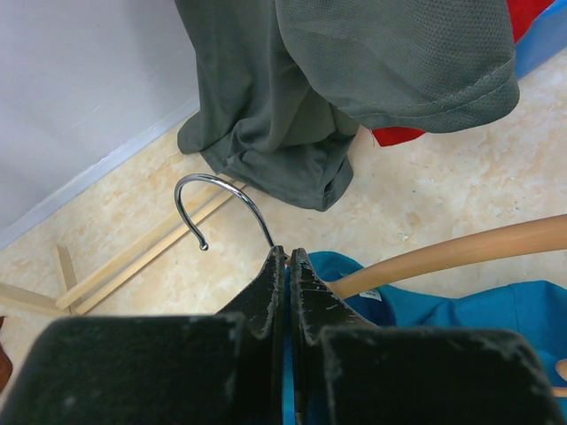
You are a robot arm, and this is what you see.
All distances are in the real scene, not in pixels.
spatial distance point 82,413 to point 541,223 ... 107mm
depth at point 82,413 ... 29mm
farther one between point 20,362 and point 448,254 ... point 20,362
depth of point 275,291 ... 97mm
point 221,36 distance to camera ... 477mm
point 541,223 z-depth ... 92mm
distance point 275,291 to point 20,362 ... 582mm
